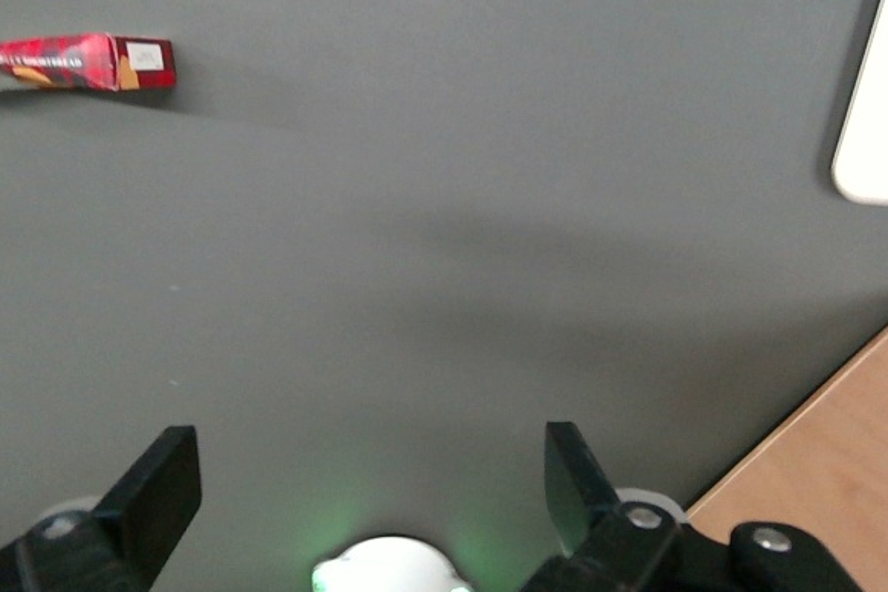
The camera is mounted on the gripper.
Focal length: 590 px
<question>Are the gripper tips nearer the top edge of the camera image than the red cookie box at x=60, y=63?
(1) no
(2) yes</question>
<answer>1</answer>
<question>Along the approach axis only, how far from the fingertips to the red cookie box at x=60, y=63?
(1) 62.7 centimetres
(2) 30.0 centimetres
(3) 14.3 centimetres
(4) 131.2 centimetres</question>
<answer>2</answer>
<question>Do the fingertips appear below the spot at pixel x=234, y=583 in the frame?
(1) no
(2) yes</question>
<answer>1</answer>
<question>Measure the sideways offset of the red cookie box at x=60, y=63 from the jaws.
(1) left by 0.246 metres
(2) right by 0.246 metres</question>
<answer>1</answer>
